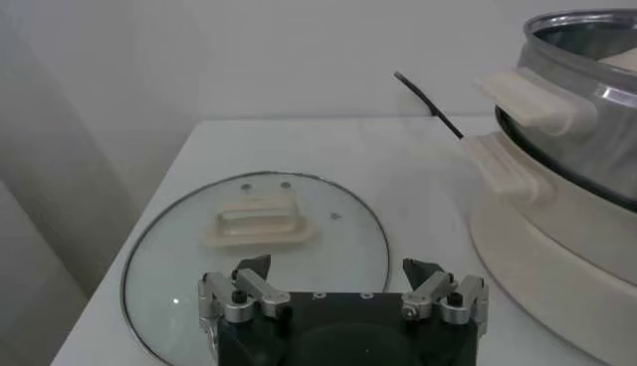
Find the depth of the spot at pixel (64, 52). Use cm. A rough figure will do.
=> 53
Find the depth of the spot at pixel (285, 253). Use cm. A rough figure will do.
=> 36
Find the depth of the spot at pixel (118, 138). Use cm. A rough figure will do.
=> 62
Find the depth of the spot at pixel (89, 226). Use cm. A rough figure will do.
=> 73
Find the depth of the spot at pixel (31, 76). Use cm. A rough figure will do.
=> 55
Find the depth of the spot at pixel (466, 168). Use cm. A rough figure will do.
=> 49
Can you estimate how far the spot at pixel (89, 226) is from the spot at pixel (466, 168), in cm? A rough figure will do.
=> 79
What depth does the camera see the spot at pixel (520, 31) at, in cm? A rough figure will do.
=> 54
